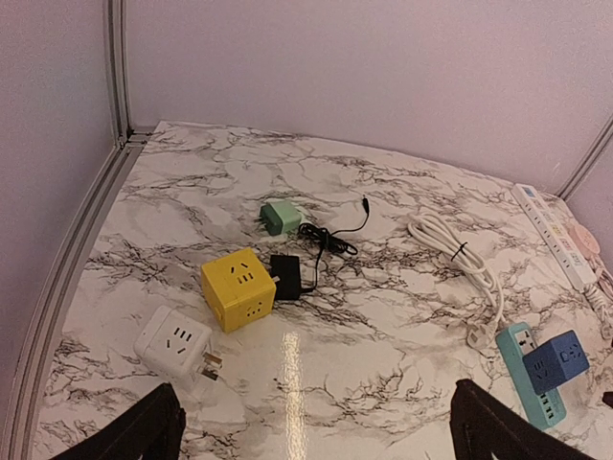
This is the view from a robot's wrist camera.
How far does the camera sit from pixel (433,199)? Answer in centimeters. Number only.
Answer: 58.7
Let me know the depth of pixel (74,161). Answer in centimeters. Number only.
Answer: 40.2
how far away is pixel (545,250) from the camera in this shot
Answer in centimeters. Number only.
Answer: 58.0
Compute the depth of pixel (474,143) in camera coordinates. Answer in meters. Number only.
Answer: 0.672
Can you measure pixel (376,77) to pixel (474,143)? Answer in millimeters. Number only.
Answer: 295
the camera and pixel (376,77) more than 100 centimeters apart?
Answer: No
